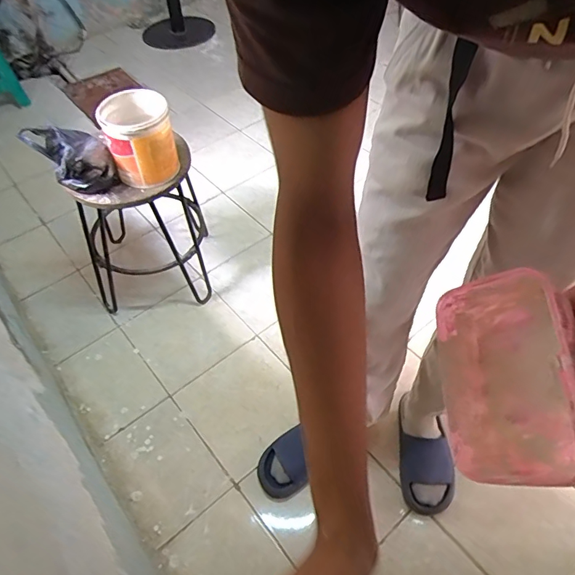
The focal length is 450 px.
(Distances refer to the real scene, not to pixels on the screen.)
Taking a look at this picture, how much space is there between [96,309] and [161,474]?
60.6 centimetres

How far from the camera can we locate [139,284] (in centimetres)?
143.0

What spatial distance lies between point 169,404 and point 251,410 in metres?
0.225

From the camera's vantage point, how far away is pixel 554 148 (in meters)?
0.519

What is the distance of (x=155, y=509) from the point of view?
1.046m

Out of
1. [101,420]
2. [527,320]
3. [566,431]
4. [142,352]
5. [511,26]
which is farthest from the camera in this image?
[142,352]

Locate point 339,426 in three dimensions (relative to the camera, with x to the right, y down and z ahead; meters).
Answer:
(0.042, 0.113, 0.367)

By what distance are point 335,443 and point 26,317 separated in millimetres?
1310

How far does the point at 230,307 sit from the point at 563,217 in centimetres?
98.4

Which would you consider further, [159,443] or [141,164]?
[159,443]

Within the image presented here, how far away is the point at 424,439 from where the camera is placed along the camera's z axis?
3.469 feet

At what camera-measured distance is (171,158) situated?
107.6cm

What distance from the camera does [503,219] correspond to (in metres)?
0.681

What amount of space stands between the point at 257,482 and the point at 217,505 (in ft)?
0.351

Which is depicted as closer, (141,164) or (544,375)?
(544,375)

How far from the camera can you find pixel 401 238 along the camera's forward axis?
63.0 centimetres

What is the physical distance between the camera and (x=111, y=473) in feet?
3.626

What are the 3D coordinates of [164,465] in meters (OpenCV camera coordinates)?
(-0.306, 0.444, 1.109)

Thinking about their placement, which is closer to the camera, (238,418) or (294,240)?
(294,240)

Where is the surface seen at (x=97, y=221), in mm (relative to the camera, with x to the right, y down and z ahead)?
(-556, -192, 1297)

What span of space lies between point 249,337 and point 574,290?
3.301 feet

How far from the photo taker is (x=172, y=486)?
3.544ft

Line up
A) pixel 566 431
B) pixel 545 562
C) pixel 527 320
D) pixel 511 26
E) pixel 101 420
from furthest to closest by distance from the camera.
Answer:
pixel 101 420 → pixel 545 562 → pixel 527 320 → pixel 566 431 → pixel 511 26
